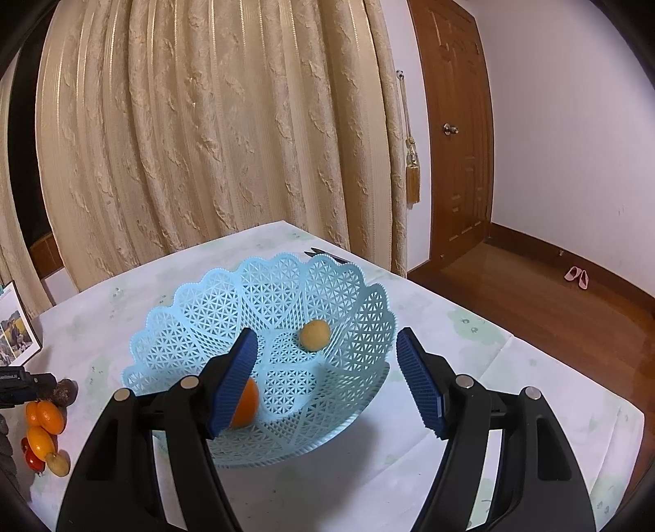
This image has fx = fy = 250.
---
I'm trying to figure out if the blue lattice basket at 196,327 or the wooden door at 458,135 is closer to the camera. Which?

The blue lattice basket is closest.

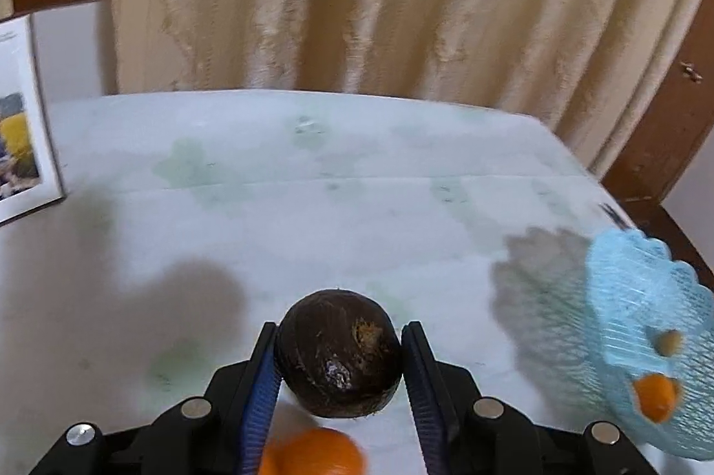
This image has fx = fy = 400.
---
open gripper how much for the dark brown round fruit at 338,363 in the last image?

About 0.035 meters, judging by the image.

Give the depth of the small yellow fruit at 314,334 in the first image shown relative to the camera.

Looks like 0.207 meters.

